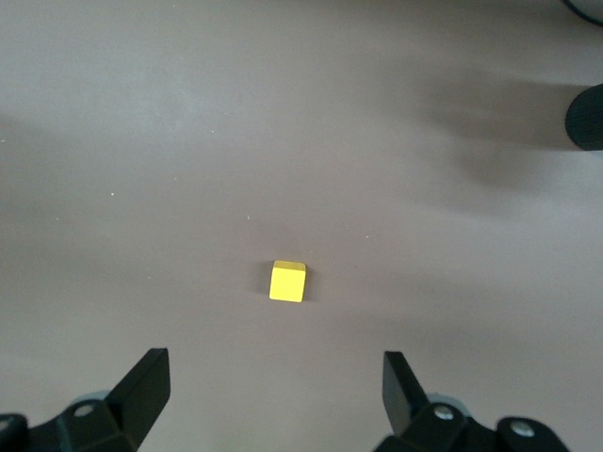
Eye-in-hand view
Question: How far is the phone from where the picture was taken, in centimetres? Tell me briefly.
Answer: I don't see any phone in this image.

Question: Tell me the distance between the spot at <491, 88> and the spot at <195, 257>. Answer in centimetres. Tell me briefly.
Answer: Straight line: 52.3 centimeters.

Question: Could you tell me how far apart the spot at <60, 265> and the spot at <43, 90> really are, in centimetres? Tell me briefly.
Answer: Estimated: 27.5 centimeters.

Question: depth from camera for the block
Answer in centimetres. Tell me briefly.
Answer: It's 54.4 centimeters away.

